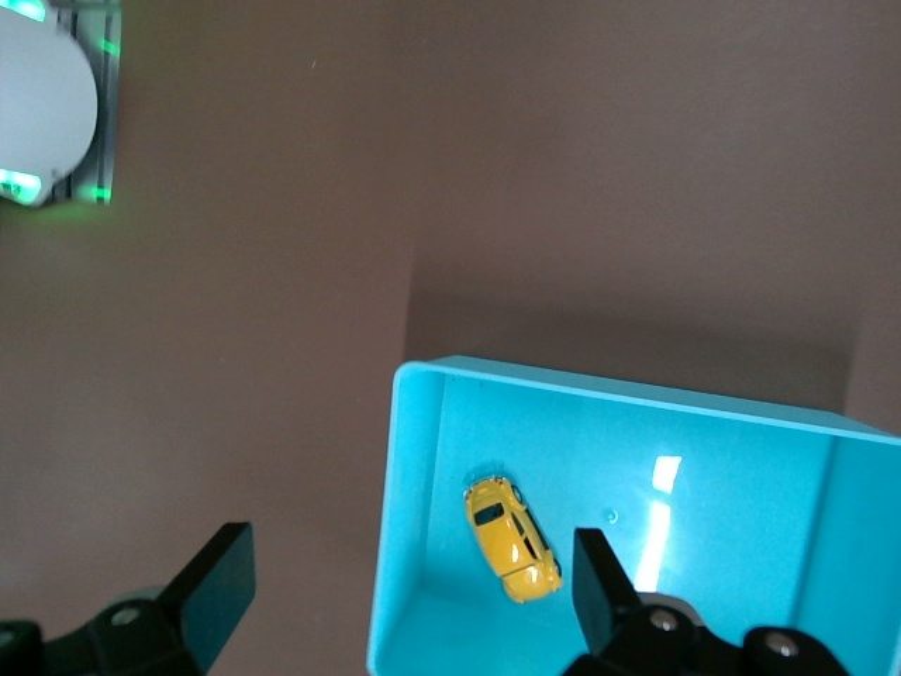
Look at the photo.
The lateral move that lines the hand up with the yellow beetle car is 6.3 cm right.
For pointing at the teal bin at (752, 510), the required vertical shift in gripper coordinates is down.
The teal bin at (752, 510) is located 35.2 cm from the end effector's fingertips.
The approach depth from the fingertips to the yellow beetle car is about 24.7 cm.
